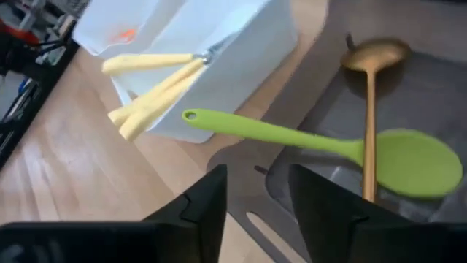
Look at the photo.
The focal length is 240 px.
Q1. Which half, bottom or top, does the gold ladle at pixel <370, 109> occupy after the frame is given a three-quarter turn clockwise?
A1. Top

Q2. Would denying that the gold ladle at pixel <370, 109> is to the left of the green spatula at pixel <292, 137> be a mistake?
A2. No

